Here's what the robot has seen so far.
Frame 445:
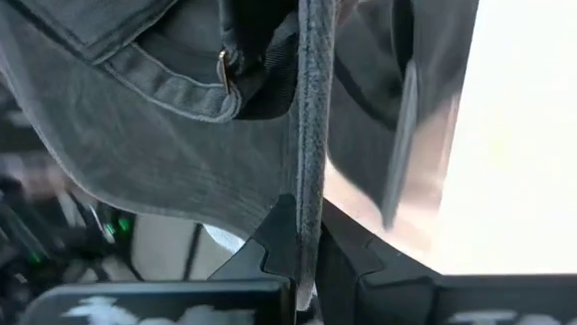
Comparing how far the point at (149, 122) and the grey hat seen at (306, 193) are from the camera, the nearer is the grey hat seen at (306, 193).
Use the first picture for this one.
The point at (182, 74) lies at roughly 16 cm from the camera.
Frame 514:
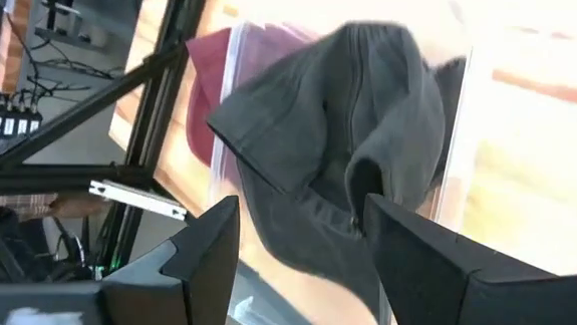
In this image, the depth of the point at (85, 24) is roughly 220 cm.
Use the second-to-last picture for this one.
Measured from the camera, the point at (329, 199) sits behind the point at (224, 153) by 20 cm.
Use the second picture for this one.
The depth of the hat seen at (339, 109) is 24 cm.
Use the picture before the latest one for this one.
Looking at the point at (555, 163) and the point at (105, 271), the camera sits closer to the point at (555, 163).
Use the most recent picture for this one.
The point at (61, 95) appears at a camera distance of 139 cm.
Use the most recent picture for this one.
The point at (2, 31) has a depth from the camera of 115 cm.
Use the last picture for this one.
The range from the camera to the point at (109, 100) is 46 cm.
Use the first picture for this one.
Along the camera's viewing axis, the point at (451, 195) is 29 cm out.
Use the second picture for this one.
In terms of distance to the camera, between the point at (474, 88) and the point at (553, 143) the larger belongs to the point at (553, 143).
